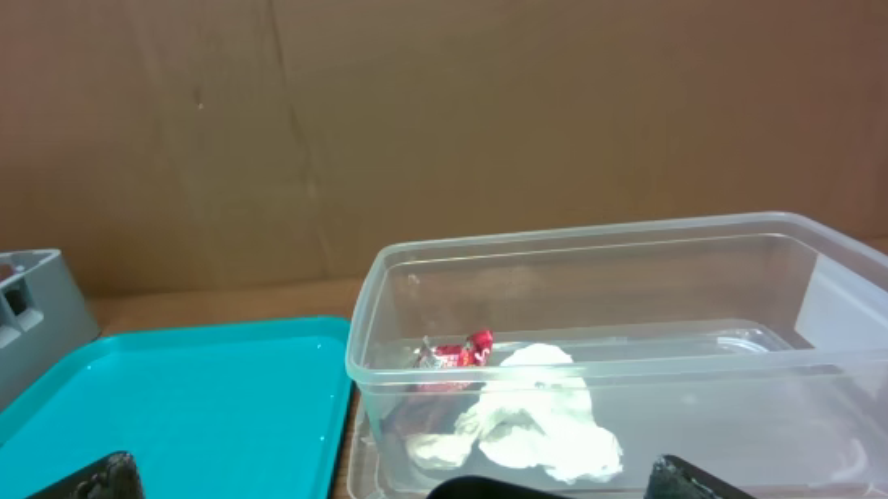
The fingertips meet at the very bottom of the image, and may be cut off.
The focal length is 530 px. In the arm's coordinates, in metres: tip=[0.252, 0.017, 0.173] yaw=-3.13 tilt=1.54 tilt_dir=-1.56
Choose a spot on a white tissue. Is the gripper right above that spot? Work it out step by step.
White tissue: at (530, 423)
Going straight down, the gripper lands: below the picture
Offset right in the picture ≈ 0.068 m
Offset up in the picture ≈ 0.193 m
Picture right, in the arm's axes = (cos(yaw), sin(yaw)) = (cos(-3.13), sin(-3.13)) = (-1.000, -0.012)
Picture up, in the arm's axes = (-sin(yaw), cos(yaw)) = (0.012, -1.000)
Move = offset right * picture right + offset up * picture up = 0.068 * (-1.000, -0.012) + 0.193 * (0.012, -1.000) = (-0.066, -0.194) m
Target = tip + move = (0.252, 0.017) + (-0.066, -0.194) = (0.186, -0.177) m
Distance to move = sqrt((-0.066)^2 + (-0.194)^2) = 0.205 m
Lined up (within 0.02 m)? 0.205 >= 0.02, so no
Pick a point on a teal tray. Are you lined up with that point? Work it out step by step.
Teal tray: at (217, 399)
Going straight down, the gripper lands: below the picture
Offset right in the picture ≈ -0.173 m
Offset up in the picture ≈ 0.290 m
Picture right, in the arm's axes = (cos(yaw), sin(yaw)) = (cos(-3.13), sin(-3.13)) = (-1.000, -0.012)
Picture up, in the arm's axes = (-sin(yaw), cos(yaw)) = (0.012, -1.000)
Move = offset right * picture right + offset up * picture up = -0.173 * (-1.000, -0.012) + 0.290 * (0.012, -1.000) = (0.176, -0.288) m
Target = tip + move = (0.252, 0.017) + (0.176, -0.288) = (0.428, -0.271) m
Distance to move = sqrt(0.176^2 + (-0.288)^2) = 0.338 m
Lined up (within 0.02 m)? 0.338 >= 0.02, so no
